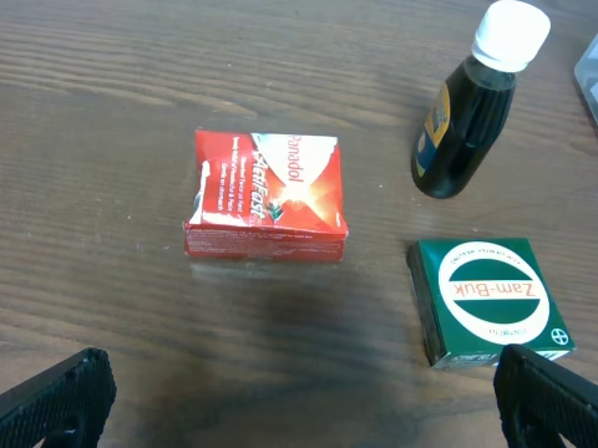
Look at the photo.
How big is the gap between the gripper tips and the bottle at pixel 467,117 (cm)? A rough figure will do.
approx. 18 cm

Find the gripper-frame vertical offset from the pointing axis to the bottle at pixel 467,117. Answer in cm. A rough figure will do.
up: 3 cm

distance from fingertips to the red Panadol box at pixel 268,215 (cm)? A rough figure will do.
approx. 12 cm

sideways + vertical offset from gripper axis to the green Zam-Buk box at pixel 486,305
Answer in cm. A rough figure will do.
right: 9 cm / down: 5 cm

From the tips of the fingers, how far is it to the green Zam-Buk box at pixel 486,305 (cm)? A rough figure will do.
approx. 14 cm

